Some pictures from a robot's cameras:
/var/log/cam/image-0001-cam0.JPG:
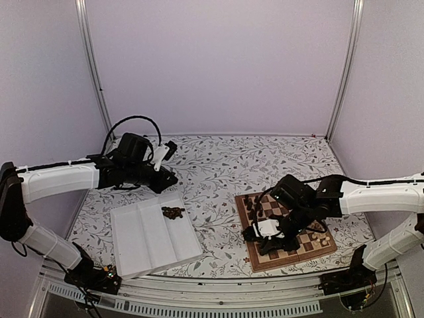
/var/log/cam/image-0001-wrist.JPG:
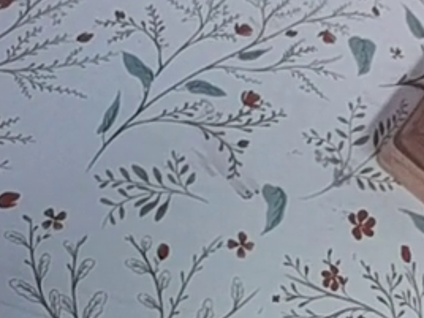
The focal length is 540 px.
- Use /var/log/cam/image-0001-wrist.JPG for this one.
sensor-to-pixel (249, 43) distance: 12.9 inches
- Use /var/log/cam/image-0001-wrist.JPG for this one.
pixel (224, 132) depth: 11.6 inches
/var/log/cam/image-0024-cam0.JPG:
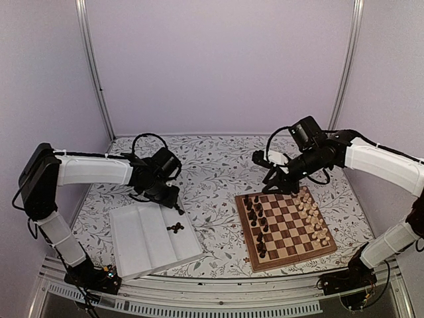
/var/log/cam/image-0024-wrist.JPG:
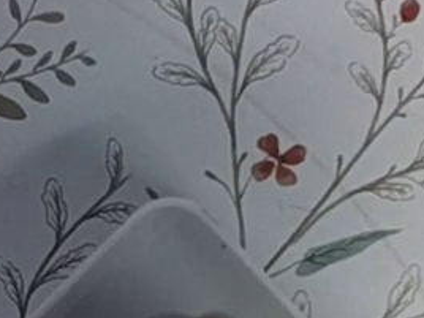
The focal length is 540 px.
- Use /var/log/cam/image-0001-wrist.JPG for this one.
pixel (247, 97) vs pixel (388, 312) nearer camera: pixel (388, 312)
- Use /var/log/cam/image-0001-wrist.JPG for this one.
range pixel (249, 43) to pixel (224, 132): 2.7 inches
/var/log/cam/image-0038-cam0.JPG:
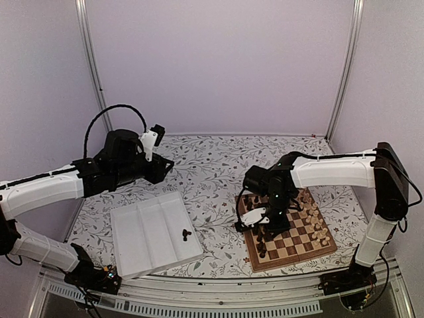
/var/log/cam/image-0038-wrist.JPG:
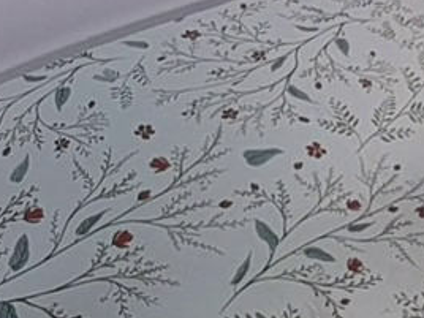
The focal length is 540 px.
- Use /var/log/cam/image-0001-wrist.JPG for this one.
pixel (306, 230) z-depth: 10.7 inches
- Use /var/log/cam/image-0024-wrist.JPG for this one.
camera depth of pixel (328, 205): 5.4 inches
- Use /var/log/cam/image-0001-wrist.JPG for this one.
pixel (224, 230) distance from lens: 10.5 inches
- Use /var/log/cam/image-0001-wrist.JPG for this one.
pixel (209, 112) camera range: 11.7 inches
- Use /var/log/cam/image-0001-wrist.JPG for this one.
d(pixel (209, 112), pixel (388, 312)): 5.6 inches
